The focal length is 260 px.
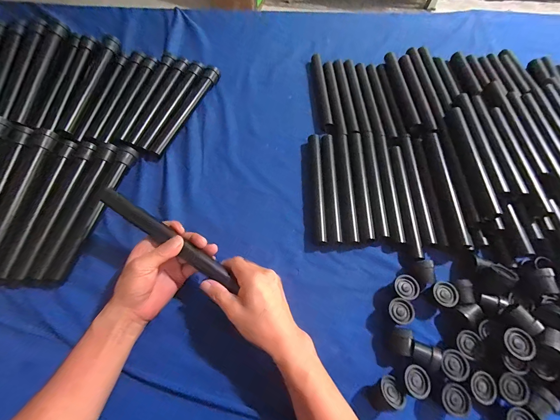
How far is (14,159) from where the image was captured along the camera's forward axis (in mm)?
432

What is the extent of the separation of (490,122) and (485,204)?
175 mm

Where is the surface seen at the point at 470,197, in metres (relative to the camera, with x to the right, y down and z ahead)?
(0.317, -0.020, 0.437)

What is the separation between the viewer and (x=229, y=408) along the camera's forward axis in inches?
13.93

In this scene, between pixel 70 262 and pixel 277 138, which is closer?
pixel 70 262

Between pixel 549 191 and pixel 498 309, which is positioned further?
pixel 549 191

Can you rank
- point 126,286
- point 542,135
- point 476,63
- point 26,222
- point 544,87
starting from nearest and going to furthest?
point 126,286
point 26,222
point 542,135
point 544,87
point 476,63

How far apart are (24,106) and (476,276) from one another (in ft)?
2.668

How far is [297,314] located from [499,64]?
2.253 feet

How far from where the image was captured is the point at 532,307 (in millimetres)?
372

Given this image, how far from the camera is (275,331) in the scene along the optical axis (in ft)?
1.033

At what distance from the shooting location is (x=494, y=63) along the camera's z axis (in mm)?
580

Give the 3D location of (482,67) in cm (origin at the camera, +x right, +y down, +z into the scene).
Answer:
(43.8, -30.8, 57.0)

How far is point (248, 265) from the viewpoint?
34.9 centimetres

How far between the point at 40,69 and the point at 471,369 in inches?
34.21

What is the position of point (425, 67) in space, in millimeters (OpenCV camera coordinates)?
(320, -313, 577)

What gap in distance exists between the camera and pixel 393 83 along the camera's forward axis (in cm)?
56.5

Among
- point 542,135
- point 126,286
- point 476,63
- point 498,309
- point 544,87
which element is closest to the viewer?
point 126,286

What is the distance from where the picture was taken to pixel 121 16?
688 millimetres

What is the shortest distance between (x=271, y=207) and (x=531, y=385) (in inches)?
17.01

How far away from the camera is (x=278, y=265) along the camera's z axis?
1.398 ft

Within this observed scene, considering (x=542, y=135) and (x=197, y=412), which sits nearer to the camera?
(x=197, y=412)

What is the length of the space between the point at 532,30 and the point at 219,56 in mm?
854
